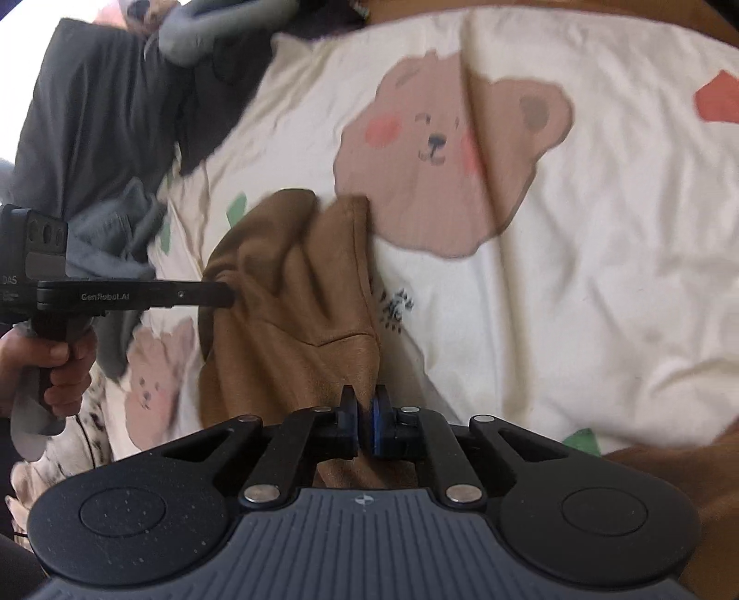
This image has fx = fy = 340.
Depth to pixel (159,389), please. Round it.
Around 36 centimetres.

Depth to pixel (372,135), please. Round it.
Around 27 centimetres.

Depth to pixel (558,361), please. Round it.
Around 15 centimetres.

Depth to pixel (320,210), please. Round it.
Around 27 centimetres.

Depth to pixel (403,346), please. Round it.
Around 20 centimetres.

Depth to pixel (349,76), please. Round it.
Around 33 centimetres.

